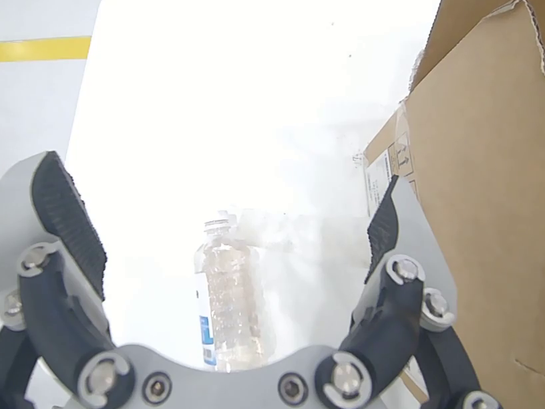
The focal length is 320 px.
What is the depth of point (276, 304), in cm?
37.1
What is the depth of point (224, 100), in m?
0.44
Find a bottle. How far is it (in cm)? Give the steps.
Pixel: (232, 343)
Edges: (197, 295), (256, 287)
Size in pixels = sqrt((256 - 197)^2 + (295 - 287)^2) = 60 px
True size ≈ 7.0 cm
Depth = focal length * true size / size in pixels = 320 * 7.0 / 60 = 37.3 cm
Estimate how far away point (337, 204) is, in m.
0.38
